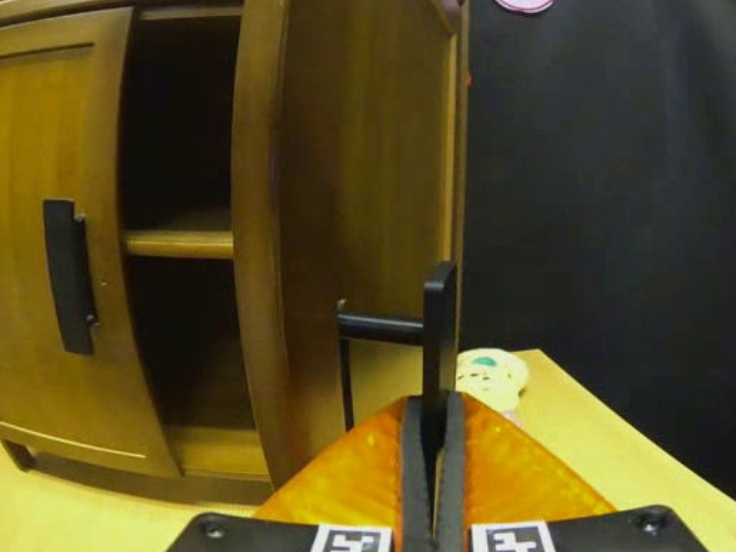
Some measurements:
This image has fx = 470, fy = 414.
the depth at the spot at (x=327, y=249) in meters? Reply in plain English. The camera sees the spot at (x=327, y=249) at a depth of 0.153m.
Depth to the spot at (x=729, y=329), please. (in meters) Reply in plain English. The spot at (x=729, y=329) lies at roughly 0.776m from the camera.
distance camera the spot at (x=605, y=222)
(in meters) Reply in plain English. The depth of the spot at (x=605, y=222) is 0.980m.
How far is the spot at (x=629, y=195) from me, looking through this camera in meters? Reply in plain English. The distance from the camera to the spot at (x=629, y=195) is 0.956m.
